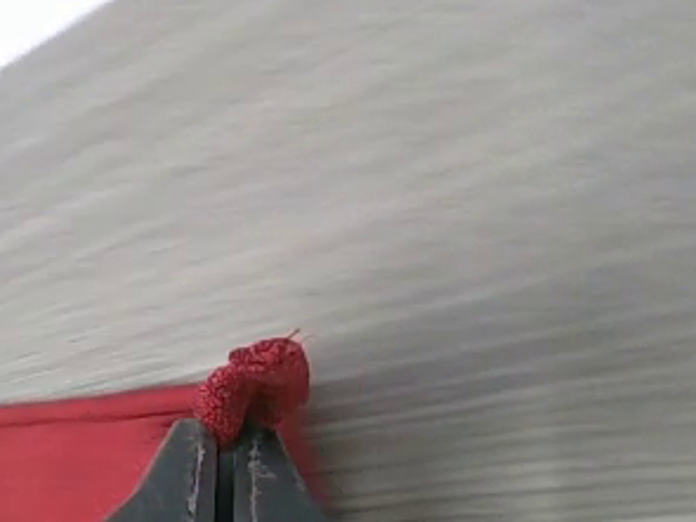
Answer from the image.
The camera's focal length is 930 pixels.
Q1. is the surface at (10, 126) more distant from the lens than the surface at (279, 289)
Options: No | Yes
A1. Yes

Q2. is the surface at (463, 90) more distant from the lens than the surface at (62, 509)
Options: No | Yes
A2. No

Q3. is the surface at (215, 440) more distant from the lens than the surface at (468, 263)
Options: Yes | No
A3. No

